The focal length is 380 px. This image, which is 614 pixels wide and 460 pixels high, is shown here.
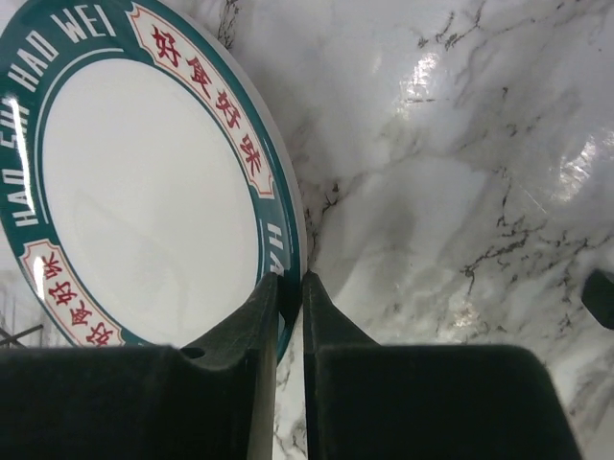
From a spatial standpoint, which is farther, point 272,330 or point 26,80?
point 26,80

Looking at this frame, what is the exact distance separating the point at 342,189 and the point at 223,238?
0.061m

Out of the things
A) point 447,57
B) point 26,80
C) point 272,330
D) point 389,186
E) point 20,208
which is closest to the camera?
point 272,330

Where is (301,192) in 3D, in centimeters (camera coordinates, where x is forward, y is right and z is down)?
(17.4, -0.4, -1.8)

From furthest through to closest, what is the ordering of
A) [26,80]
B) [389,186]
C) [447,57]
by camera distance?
[26,80]
[389,186]
[447,57]

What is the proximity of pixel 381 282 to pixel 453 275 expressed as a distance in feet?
0.102

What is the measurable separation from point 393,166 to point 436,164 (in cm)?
1.7

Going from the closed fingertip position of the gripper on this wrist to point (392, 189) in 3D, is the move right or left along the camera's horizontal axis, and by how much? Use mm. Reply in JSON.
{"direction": "right", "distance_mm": 41}

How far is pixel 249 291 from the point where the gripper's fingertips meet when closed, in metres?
0.040

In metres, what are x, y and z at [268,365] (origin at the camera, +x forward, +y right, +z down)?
(0.100, -0.011, 0.035)

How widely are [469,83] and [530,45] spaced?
22 millimetres

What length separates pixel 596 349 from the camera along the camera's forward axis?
0.146 m

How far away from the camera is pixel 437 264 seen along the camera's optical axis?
160 millimetres

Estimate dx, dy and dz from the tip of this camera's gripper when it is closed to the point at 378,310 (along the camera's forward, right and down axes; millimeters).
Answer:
(27, 38, 17)

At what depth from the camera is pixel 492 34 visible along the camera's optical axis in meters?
0.130

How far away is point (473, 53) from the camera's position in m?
0.134

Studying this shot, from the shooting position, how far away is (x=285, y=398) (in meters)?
0.212

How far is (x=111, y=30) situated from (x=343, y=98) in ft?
0.334

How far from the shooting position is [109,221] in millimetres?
207

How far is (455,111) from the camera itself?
0.464 ft

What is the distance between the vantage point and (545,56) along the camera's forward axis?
0.127m

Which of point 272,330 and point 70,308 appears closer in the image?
point 272,330

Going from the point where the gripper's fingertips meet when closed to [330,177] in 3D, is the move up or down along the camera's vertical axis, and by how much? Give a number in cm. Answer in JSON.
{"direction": "up", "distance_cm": 4.4}

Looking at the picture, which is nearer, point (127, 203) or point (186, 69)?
point (186, 69)

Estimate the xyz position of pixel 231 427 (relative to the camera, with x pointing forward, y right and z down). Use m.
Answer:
(0.060, -0.013, 0.032)

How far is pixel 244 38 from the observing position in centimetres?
16.3

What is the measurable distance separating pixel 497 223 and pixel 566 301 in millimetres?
40
